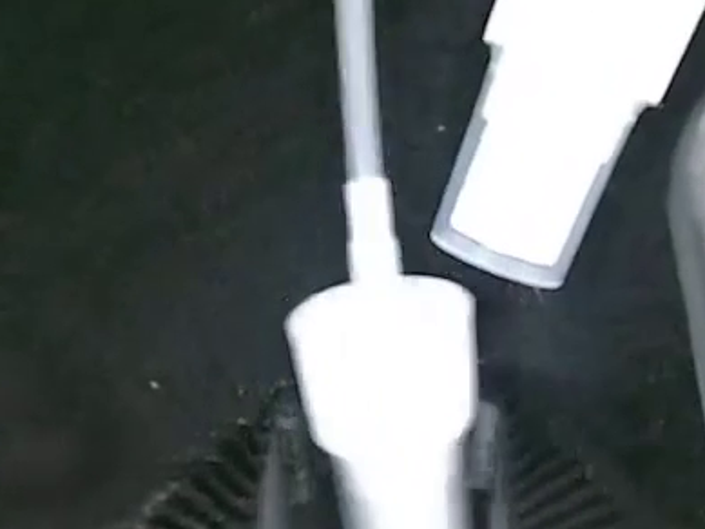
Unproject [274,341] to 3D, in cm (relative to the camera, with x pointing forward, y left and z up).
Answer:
(12.3, 1.1, -1.1)

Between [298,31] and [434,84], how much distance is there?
0.019 m

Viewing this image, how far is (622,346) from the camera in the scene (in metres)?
0.122

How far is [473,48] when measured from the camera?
0.109 meters

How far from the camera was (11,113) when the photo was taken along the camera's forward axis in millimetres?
112

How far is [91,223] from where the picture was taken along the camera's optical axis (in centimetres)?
11.7

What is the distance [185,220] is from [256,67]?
23 millimetres

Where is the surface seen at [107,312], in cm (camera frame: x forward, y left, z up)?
(12.1, 3.5, -0.7)

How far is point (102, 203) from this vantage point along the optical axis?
11.6 cm

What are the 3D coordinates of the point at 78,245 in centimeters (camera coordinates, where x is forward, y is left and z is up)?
(11.8, 3.8, 0.3)

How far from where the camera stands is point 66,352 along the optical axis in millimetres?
122

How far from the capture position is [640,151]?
0.370ft

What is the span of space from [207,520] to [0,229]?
0.163ft

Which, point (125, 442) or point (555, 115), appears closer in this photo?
point (555, 115)

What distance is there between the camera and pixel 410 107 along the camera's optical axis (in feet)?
0.365

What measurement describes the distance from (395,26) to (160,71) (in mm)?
31

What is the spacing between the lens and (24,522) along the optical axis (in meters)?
0.131
